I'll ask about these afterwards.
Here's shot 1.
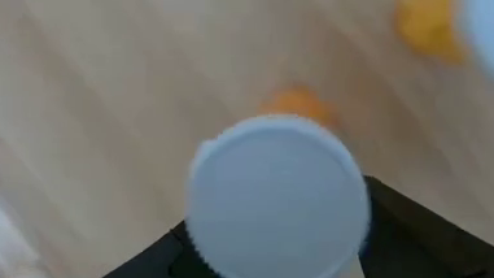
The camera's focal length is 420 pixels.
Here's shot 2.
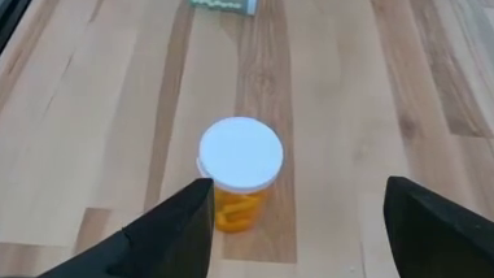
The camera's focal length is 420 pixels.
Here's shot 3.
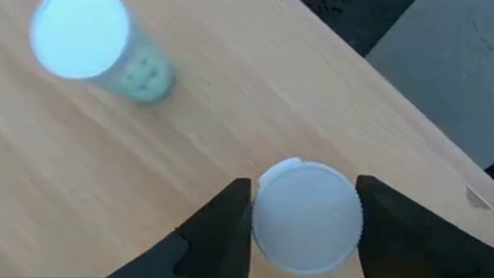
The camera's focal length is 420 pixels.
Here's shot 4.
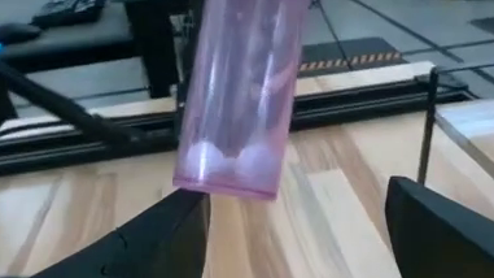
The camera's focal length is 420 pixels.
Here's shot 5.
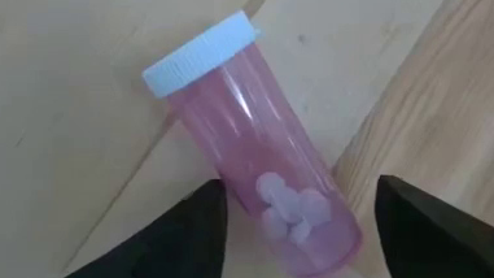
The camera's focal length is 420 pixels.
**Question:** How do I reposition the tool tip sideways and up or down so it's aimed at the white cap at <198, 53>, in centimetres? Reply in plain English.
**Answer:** To face the white cap at <198, 53> head-on, the hand should translate 2.3 cm left and 4.0 cm up.

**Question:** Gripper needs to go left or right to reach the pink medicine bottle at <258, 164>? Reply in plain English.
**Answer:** To center on the pink medicine bottle at <258, 164>, the arm must translate left.

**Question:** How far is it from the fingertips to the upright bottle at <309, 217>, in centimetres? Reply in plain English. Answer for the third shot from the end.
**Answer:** The gap between the jaw tips and the upright bottle at <309, 217> is about 1.0 cm.

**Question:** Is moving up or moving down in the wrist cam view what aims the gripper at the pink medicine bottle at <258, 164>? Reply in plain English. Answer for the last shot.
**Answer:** In the wrist camera frame, the gripper points at the pink medicine bottle at <258, 164> by going up.

